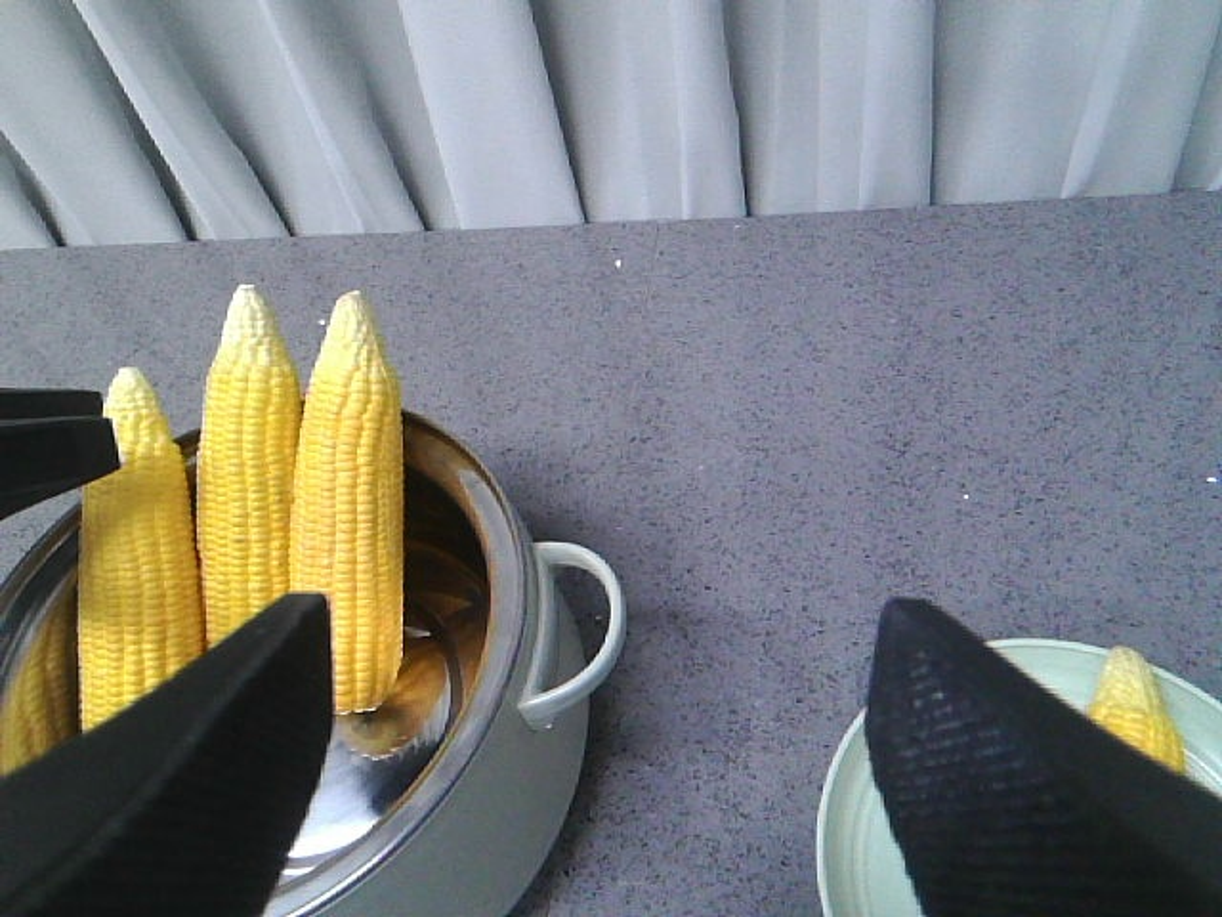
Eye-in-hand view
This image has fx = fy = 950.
Operator: Could you tell me whether the corn seen at (346, 539) would fit into a gap 1.3 inches wide? Answer yes or no.
Robot: No.
Operator: Could you tell me how long the corn seen at (346, 539) is in the real world?
Robot: 7.0 inches.
Operator: What's the length of the vector from the pot seen at (443, 793) to the green plate seen at (863, 879)?
Robot: 7.4 inches.
Operator: Find the distance between the corn seen at (346, 539) and the camera.
Robot: 15.6 inches.
Operator: Estimate depth: the green plate.
Robot: 15.5 inches.
